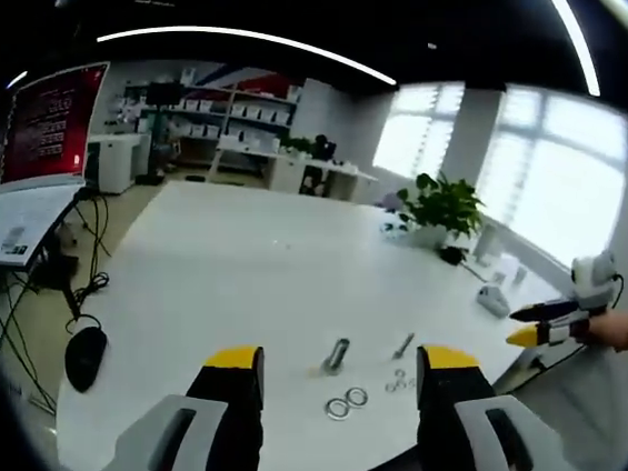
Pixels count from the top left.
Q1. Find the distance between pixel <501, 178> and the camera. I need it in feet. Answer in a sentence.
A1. The distance between the lens and pixel <501, 178> is 6.6 ft.

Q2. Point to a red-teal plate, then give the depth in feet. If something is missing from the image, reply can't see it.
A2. can't see it

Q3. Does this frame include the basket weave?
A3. no

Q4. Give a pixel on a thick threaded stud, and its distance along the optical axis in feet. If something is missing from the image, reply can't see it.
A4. <337, 353>, 1.0 ft

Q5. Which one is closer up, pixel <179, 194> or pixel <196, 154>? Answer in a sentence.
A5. Of pixel <179, 194> and pixel <196, 154>, the one in front from the camera's view is pixel <179, 194>.

